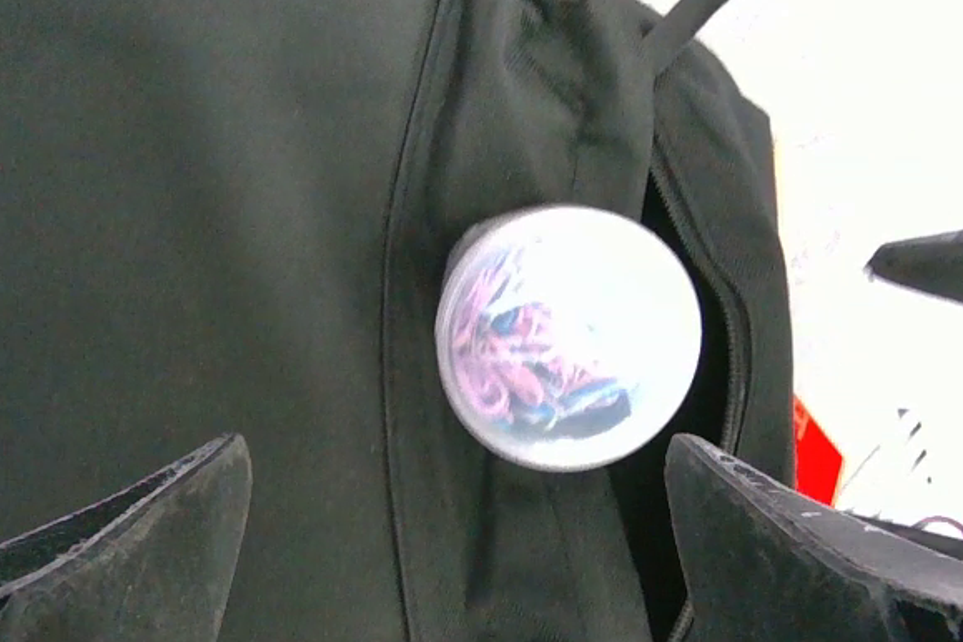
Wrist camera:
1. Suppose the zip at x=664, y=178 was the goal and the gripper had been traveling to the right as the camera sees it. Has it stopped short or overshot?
stopped short
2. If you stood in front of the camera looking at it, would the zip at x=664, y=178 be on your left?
yes
